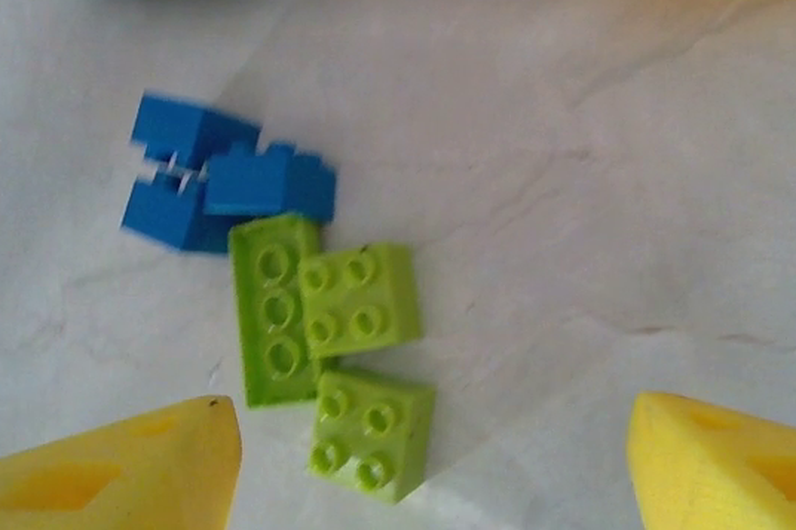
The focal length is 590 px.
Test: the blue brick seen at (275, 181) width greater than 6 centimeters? no
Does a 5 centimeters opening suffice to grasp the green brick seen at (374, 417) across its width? yes
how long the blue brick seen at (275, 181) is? ~4.2 centimeters
